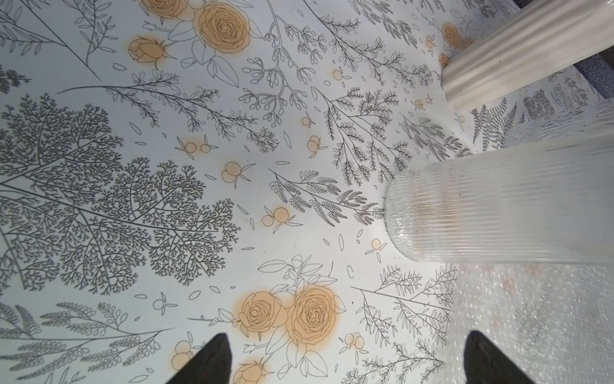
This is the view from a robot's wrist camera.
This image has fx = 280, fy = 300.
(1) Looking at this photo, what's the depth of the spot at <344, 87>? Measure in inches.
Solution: 9.9 inches
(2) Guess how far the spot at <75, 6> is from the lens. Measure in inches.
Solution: 7.6 inches
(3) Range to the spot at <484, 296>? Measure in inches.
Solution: 10.9 inches
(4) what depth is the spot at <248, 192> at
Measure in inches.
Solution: 8.4 inches
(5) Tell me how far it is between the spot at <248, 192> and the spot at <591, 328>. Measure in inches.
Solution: 18.8 inches
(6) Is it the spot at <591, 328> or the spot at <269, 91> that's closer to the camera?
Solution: the spot at <269, 91>
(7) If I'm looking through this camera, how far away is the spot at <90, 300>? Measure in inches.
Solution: 7.1 inches
